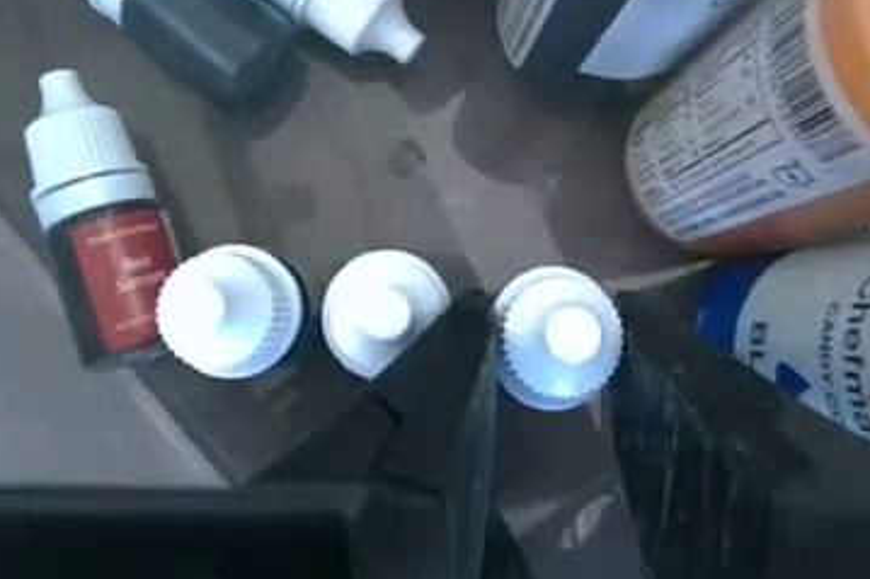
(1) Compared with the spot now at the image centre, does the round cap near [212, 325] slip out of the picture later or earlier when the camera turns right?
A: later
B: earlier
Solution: B: earlier
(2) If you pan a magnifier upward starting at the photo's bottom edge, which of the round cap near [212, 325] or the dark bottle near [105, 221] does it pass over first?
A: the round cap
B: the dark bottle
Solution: A: the round cap
